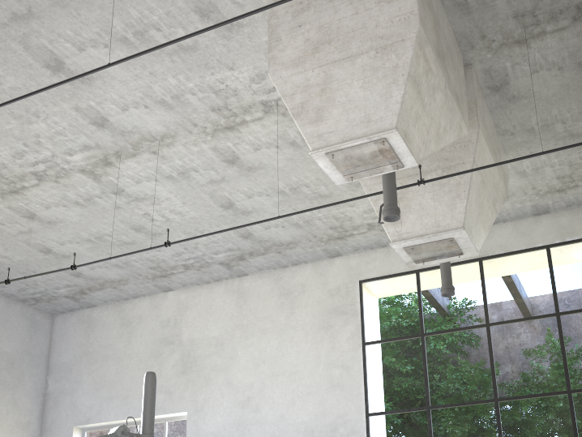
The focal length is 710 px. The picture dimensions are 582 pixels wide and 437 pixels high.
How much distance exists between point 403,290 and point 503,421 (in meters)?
7.27

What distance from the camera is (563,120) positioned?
41.4 feet

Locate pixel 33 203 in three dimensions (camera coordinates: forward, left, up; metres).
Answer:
(15.17, 5.32, 0.29)

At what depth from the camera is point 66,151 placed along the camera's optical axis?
13.4 metres

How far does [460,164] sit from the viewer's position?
34.9 ft

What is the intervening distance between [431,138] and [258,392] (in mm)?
10152

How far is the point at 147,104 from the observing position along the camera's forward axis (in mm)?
12203

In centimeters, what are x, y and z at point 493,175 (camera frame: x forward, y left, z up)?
(1161, -329, 69)

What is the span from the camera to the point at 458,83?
1012 cm

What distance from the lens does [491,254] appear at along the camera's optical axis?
16.0 m

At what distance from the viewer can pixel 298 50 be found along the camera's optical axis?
8965mm

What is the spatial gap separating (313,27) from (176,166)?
18.5 ft

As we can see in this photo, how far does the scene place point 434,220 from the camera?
10.5 m

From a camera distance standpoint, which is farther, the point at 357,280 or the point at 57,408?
the point at 57,408

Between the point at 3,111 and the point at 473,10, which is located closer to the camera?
the point at 473,10

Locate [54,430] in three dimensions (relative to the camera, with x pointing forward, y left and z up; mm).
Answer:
(19536, 6573, -5894)

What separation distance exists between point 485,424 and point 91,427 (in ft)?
46.7

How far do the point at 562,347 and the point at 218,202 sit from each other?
780 centimetres

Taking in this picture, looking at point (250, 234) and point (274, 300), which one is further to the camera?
point (274, 300)

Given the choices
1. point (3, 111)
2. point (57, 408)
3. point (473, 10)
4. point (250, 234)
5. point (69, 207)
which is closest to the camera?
point (473, 10)

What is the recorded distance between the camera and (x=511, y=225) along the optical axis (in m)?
16.0

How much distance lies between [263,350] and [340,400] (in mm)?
2529

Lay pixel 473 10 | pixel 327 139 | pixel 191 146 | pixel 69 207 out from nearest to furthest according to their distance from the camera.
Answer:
pixel 327 139
pixel 473 10
pixel 191 146
pixel 69 207
